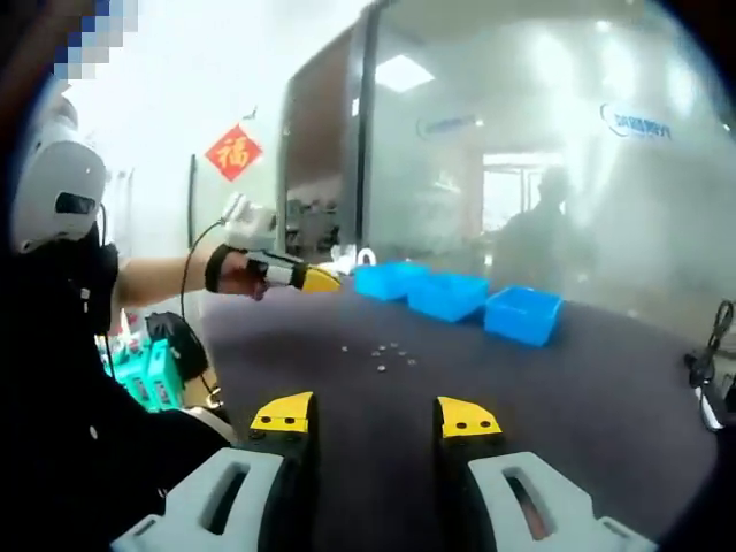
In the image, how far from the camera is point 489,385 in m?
0.237

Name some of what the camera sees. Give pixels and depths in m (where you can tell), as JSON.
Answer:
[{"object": "bins", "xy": [392, 280], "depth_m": 0.533}, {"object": "cable", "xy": [712, 346]}, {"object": "green crate", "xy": [150, 375]}, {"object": "table", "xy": [552, 392], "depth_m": 0.205}]

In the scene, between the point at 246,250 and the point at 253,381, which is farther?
the point at 246,250

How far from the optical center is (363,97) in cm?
87.4

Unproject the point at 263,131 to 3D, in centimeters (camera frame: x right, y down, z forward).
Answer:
(-88.7, -114.9, 142.1)

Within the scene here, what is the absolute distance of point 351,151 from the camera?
95.7 centimetres

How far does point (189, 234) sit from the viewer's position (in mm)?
1279

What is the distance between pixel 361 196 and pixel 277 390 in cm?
92.2

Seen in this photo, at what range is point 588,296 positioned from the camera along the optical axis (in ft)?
1.573

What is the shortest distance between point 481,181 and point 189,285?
2.487 ft

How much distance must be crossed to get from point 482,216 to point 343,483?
72.5 centimetres

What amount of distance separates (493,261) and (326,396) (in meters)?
0.626

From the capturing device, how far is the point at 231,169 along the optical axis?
1370mm

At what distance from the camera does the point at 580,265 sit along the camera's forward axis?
0.487 m

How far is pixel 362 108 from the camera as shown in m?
0.891

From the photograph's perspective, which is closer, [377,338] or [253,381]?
[253,381]

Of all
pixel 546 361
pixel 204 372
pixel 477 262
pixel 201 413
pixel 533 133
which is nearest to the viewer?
pixel 546 361

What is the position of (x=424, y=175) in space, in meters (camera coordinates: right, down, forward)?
(0.152, -0.381, 0.788)
